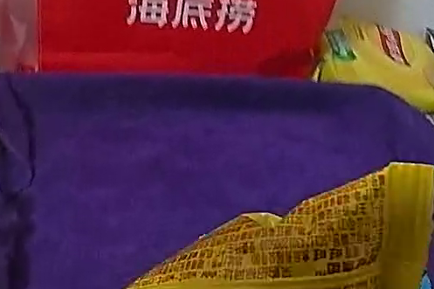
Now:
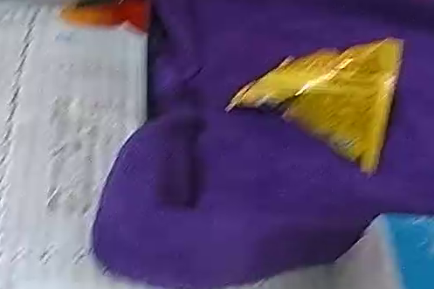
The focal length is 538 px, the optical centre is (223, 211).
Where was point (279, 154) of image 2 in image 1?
[96, 246]
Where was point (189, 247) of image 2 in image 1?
out of view
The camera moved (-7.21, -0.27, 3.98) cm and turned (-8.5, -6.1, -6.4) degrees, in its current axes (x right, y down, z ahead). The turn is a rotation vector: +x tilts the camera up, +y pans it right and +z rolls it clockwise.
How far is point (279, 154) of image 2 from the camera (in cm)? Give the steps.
In image 1: (96, 246)
Lens distortion: small
Without the rotation = (96, 246) rotated by (8.5, 6.1, 6.4) degrees = (156, 155)
Parallax in x = 156 - 279 = -123 px
Pixels from centre = 156 - 223 = -67 px
Depth = (focal length * move right - pixels from centre * move ahead) / parallax = (538 * (-7.21) - (-67) * 3.98) / (-123) = (-3878.98 - (-266.66)) / (-123) = -3612.32 / (-123) = 29.4 cm
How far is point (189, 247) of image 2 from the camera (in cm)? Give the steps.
In image 1: out of view, so can't triangulate
Estimated depth ~ 21.9 cm
